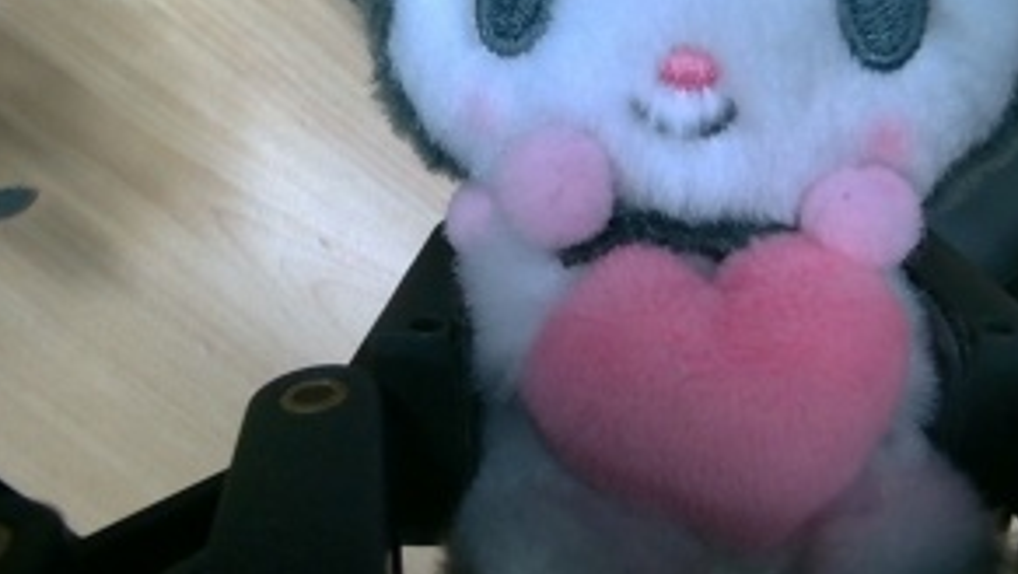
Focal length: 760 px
Scanning upward from the bottom edge of the image, which of the pink heart or the plush toy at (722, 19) do you hit first?
(A) the plush toy (B) the pink heart
(B)
To move the plush toy farther from the middle of the picture, which way would it have to go, left or right?
(A) left (B) right
(B)
Which half of the picture would contain the pink heart, left or right, after a flip that keeps the left and right edges where they are?
(A) left (B) right
(B)
Drag the plush toy horizontally toward the nearest side edge of the frame. Which of its sides is at the front, right or left?
(A) left (B) right
(B)
If we cropped this photo down to only its right half, would the pink heart still be in it?
(A) no (B) yes
(B)
Viewing this photo on a small screen that starts at the top and scrolls down, which of the plush toy or the pink heart comes into view last?
(A) the pink heart (B) the plush toy
(A)
